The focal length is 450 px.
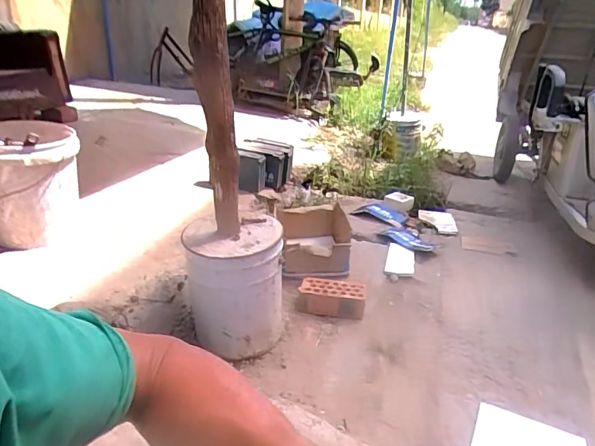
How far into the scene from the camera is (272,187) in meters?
2.370

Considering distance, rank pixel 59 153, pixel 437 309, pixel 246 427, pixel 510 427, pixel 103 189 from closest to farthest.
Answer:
pixel 246 427 → pixel 510 427 → pixel 59 153 → pixel 437 309 → pixel 103 189

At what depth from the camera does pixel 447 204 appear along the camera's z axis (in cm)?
280.4

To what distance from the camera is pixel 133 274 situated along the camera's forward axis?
1.513m

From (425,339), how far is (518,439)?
1.393ft

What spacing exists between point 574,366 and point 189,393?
1.573m

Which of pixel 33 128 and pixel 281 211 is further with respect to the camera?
pixel 281 211

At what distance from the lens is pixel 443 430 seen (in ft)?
4.004

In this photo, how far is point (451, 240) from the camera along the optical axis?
236.6 centimetres

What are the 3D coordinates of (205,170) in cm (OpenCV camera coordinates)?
(-49.5, -28.5, 247.4)

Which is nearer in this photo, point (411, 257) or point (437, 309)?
point (437, 309)

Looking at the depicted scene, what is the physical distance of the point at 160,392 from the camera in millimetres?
379

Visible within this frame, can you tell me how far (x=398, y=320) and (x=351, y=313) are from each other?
18.2 cm

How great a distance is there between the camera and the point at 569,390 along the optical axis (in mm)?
1385

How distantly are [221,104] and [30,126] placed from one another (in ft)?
2.756

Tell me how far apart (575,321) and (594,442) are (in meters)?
0.660

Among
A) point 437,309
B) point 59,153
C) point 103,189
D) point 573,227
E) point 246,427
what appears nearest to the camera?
point 246,427

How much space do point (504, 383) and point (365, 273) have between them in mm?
757

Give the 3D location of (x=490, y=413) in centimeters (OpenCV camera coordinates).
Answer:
(55.3, 54.7, 127.3)

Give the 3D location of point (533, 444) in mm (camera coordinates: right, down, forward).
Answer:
(629, 591, 1179)

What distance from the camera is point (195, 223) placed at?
144.1 centimetres

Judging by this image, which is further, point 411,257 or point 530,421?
point 411,257

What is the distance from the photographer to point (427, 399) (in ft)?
4.303
